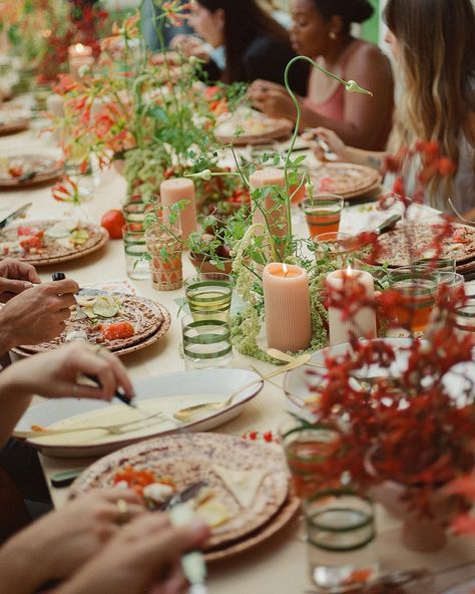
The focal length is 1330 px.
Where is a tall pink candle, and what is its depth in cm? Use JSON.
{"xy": [287, 307], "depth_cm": 210.6}
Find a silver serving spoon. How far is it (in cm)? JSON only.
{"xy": [228, 400], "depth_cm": 191.3}
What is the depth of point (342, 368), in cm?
160.5
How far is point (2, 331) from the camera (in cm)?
216.8
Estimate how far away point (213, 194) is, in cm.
286.9
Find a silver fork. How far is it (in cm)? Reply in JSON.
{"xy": [103, 427], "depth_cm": 187.5}
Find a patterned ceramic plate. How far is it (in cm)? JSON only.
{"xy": [125, 313], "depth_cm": 231.2}
